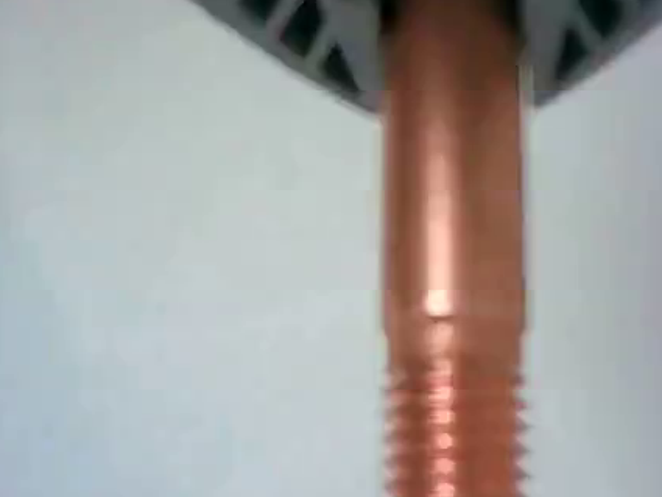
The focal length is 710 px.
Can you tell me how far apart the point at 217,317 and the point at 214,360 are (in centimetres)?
1.4

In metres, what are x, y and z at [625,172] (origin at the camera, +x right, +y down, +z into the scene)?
(0.074, -0.020, 0.190)

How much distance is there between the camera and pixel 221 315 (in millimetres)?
203

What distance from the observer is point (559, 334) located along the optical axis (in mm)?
204

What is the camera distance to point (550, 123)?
0.186m

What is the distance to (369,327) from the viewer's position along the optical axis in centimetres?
20.4

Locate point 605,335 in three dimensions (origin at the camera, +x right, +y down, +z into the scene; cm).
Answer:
(7.4, 2.4, 20.5)

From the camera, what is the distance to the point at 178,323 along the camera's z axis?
0.203 metres

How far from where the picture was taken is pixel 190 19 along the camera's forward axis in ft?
0.577

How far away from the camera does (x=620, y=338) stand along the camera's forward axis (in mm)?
205

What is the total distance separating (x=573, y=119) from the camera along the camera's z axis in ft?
0.608

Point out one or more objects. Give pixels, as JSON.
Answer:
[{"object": "bolt", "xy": [452, 254]}]
